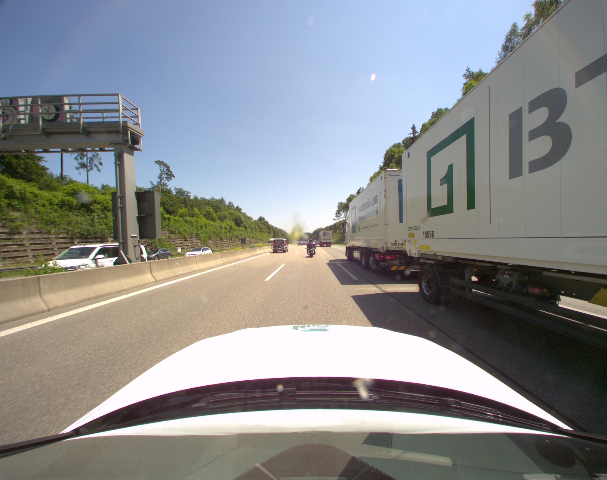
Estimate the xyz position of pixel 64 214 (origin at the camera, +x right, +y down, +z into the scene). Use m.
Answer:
(-29.78, -2.90, 27.74)

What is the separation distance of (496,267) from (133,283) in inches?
393

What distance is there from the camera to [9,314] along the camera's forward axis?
14.8ft

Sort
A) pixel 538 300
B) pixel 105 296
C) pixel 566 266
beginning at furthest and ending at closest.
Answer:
pixel 105 296 → pixel 538 300 → pixel 566 266

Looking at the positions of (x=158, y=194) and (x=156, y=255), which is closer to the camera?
(x=158, y=194)

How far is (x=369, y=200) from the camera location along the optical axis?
1025 cm

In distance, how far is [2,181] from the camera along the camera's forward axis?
22.7 m

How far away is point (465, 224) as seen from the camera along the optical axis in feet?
13.1

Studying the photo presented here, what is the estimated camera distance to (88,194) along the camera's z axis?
30.9m

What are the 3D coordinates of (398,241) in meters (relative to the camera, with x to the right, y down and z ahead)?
(3.01, 0.08, 7.56)

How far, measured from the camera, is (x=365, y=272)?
10.4 metres

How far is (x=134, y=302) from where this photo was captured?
5.79 meters

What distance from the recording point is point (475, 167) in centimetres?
372

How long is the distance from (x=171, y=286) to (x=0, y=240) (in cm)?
2806

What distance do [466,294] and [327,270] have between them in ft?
24.0

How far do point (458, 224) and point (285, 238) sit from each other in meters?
26.6

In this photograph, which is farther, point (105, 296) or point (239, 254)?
point (239, 254)

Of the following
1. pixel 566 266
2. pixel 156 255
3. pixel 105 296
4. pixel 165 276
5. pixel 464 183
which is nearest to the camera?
pixel 566 266

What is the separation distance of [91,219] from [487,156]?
42976 millimetres

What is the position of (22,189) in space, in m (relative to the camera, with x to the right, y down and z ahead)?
(-30.09, -5.16, 23.94)

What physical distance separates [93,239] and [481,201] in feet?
137

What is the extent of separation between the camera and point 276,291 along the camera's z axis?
675 cm
